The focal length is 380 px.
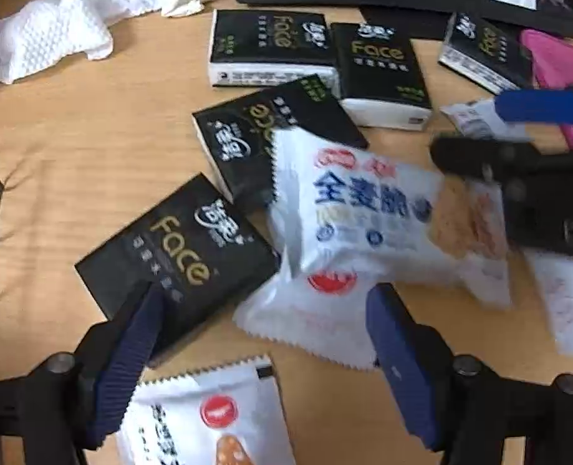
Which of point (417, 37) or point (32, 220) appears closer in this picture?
point (32, 220)

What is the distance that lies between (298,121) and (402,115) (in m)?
0.055

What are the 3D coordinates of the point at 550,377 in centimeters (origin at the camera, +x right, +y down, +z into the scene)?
(12.6, 7.3, 14.1)

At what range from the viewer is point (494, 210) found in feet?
0.487

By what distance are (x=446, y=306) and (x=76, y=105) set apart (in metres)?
0.207

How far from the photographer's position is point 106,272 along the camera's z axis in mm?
124

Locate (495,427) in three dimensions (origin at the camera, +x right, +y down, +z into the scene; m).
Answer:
(0.040, 0.038, 0.059)

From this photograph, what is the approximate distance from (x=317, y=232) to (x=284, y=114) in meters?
0.064

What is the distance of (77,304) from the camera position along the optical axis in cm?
13.8

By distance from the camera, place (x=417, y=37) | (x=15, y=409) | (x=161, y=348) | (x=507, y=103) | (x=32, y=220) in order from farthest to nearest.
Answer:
(x=417, y=37), (x=507, y=103), (x=32, y=220), (x=161, y=348), (x=15, y=409)

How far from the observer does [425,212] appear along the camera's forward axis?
12.9 cm

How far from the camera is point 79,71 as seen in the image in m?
0.183

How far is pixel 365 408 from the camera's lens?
134 millimetres

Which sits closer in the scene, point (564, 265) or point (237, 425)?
point (237, 425)

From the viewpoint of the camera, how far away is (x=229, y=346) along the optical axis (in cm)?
13.9

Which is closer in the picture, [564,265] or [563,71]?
[564,265]

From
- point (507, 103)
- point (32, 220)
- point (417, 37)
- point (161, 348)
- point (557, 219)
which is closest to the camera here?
point (557, 219)

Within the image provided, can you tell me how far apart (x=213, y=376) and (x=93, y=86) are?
0.161 m

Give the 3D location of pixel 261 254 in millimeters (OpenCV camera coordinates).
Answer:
(-9, 7, 132)

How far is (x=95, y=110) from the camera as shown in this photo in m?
0.174

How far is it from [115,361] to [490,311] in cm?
14.9

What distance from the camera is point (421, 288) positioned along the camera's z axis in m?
0.155

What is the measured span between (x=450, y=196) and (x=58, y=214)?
0.547ft
